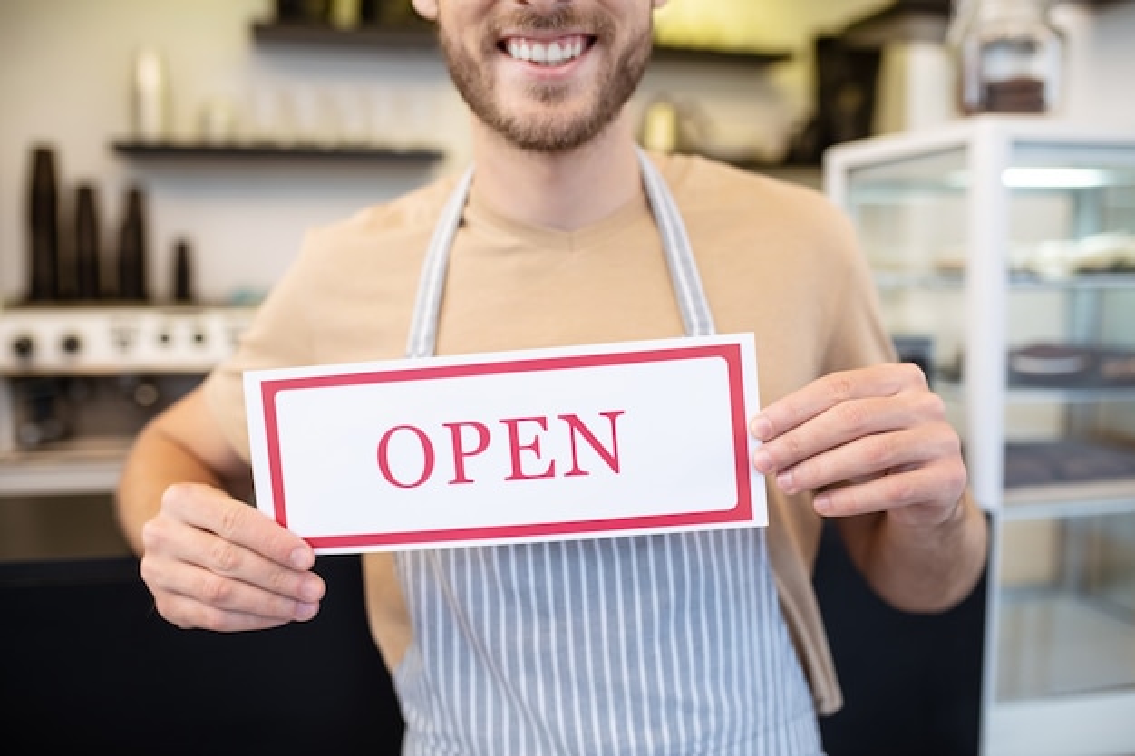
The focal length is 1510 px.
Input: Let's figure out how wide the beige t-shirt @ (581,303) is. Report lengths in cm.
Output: Roughly 45.0 cm.
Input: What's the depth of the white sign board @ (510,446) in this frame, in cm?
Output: It's 94.4 cm away.
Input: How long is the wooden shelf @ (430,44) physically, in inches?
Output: Estimated 36.2 in.
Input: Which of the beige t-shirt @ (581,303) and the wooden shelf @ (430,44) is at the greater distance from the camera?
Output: It's the wooden shelf.
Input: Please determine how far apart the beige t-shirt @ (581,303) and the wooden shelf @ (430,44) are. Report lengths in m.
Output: 1.682 m
